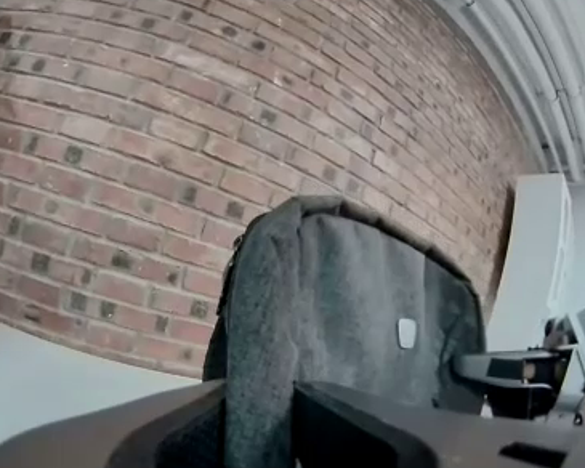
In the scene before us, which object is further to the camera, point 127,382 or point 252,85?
point 252,85

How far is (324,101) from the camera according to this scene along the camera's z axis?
0.62 meters

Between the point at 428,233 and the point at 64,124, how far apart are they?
3.557 ft

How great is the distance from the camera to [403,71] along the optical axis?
76.0cm

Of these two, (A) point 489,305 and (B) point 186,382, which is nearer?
(B) point 186,382

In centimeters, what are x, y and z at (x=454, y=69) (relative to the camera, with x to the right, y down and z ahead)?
(75.1, -76.4, 92.3)

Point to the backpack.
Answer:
(356, 318)

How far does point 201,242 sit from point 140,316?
21.3 cm

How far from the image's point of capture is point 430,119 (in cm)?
82.1

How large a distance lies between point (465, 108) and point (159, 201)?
50.40 inches

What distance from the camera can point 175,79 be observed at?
0.46 m

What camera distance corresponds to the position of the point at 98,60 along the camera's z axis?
38.1 cm

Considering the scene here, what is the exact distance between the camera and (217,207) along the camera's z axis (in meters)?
0.51

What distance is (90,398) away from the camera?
293 mm

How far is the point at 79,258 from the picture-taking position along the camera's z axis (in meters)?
0.39

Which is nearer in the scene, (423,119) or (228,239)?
(228,239)

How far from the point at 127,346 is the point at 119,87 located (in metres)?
0.57

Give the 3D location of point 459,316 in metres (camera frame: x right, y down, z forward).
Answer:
(0.166, 0.077, 0.209)
